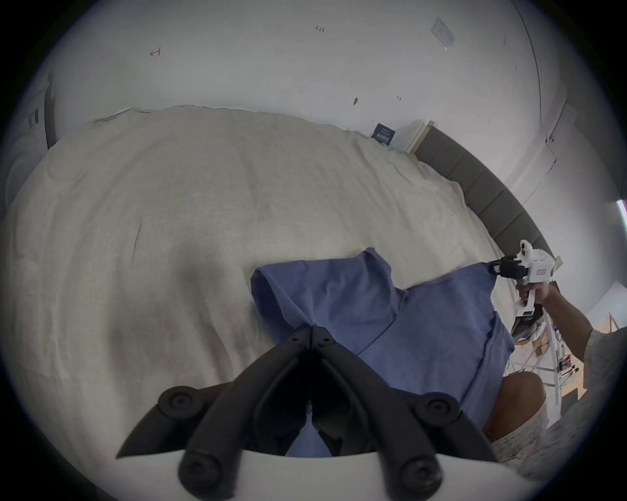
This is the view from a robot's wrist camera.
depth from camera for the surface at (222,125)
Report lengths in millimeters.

Close to 380 millimeters.

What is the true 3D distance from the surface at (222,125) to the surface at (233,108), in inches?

It's about 13.1 inches.

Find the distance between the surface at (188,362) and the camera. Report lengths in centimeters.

Around 10.8 centimeters.

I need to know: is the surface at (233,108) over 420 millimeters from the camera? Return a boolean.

True

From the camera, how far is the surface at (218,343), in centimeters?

Around 12.9 centimeters.

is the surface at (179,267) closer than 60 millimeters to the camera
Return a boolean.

False

